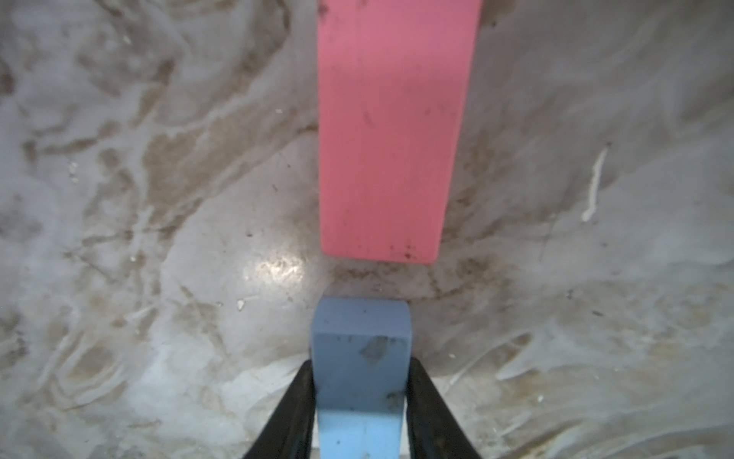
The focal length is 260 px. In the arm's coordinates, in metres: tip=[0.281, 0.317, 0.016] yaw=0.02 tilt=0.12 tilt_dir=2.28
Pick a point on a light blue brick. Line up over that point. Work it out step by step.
Light blue brick: at (361, 358)
Where the gripper would land: (363, 374)
Gap right in the image ≈ 0.000 m
Gap up in the image ≈ 0.020 m
Image right, in the arm's axes = (cos(yaw), sin(yaw)) = (cos(0.02), sin(0.02)) = (1.000, 0.020)
Image up, in the arm's axes = (-sin(yaw), cos(yaw)) = (-0.020, 1.000)
Move = gap right * image right + gap up * image up = 0.000 * (1.000, 0.020) + 0.020 * (-0.020, 1.000) = (0.000, 0.020) m
Target = tip + move = (0.281, 0.317) + (0.000, 0.020) = (0.281, 0.337) m
Length of the move = sqrt(0.000^2 + 0.020^2) = 0.02000 m
Lined up to begin with (within 0.02 m)? 0.02000 >= 0.02, so no
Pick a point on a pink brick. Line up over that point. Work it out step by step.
Pink brick: at (391, 131)
Where the gripper would land: (363, 374)
Gap right in the image ≈ 0.007 m
Gap up in the image ≈ 0.079 m
Image right, in the arm's axes = (cos(yaw), sin(yaw)) = (cos(0.02), sin(0.02)) = (1.000, 0.020)
Image up, in the arm's axes = (-sin(yaw), cos(yaw)) = (-0.020, 1.000)
Move = gap right * image right + gap up * image up = 0.007 * (1.000, 0.020) + 0.079 * (-0.020, 1.000) = (0.005, 0.079) m
Target = tip + move = (0.281, 0.317) + (0.005, 0.079) = (0.286, 0.396) m
Length of the move = sqrt(0.005^2 + 0.079^2) = 0.079 m
Lined up to begin with (within 0.02 m)? 0.079 >= 0.02, so no
